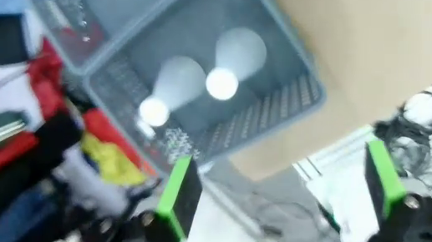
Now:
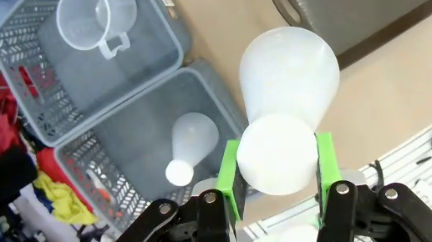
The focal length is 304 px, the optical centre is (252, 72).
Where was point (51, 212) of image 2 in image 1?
[99, 174]
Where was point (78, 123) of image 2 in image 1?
[113, 53]
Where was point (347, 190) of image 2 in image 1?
on the gripper
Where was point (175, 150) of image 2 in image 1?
[218, 64]
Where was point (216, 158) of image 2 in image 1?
[264, 80]
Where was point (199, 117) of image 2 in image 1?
[244, 33]
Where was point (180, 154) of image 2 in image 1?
[223, 66]
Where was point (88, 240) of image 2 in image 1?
[137, 201]
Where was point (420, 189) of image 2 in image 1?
out of view
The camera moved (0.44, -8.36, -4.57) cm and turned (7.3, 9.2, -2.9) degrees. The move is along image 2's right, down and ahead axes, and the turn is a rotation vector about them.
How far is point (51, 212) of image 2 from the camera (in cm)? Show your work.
Same point in image 1: (99, 174)
Lens distortion: too large to triangulate
Depth by eye ~ 138.9 cm
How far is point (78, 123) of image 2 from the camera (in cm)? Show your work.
Same point in image 1: (113, 53)
Lens distortion: too large to triangulate
Depth by eye ~ 50.7 cm
